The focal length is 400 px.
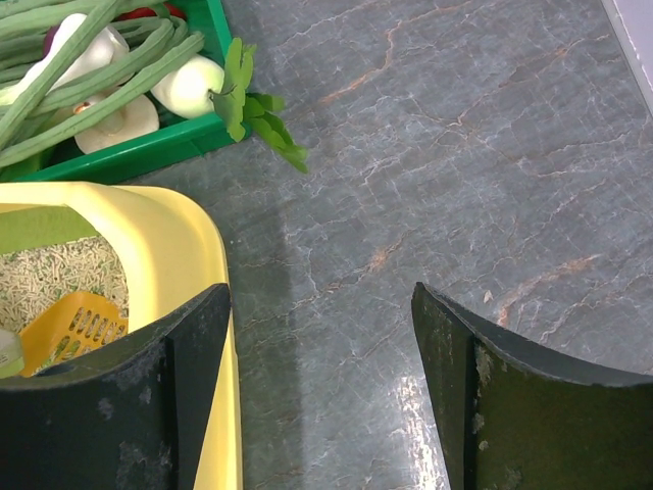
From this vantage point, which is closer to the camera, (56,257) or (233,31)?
(56,257)

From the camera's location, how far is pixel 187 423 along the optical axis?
103 mm

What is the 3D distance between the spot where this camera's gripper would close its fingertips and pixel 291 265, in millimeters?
210

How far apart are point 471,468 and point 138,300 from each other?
0.606ft

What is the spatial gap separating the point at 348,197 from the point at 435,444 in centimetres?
21.9

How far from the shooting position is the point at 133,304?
0.216m

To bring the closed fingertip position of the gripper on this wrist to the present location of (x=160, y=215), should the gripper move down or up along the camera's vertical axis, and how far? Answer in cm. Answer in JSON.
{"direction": "up", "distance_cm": 3.8}

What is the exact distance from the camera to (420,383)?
324mm

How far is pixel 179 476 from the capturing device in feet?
0.319

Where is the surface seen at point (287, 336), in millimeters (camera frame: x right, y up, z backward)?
(-32, -78, -343)

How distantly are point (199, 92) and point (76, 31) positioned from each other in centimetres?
9.5

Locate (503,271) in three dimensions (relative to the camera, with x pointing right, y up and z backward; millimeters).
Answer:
(153, -22, -339)

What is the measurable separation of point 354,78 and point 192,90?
16.2cm

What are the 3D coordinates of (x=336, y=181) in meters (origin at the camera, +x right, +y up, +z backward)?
(0.011, 0.060, -0.373)

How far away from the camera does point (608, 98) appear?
1.208 feet

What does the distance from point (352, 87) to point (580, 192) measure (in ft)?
0.761

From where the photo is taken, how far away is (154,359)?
8.4cm

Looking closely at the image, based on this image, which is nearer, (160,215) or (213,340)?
(213,340)

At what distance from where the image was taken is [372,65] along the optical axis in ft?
1.313

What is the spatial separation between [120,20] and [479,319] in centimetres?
42.1

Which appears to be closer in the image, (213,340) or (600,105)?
(213,340)

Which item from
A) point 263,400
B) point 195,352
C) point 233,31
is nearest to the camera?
point 195,352

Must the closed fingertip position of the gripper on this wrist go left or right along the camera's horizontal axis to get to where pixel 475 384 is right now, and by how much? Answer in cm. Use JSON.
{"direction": "right", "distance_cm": 3.7}

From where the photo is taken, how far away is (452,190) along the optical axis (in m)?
0.361

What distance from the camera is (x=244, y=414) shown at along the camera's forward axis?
331mm

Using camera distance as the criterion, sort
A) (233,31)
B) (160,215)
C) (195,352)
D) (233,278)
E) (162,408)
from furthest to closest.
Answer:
(233,31) → (233,278) → (160,215) → (195,352) → (162,408)

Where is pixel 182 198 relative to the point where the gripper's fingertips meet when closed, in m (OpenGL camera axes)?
(-0.102, 0.053, -0.140)
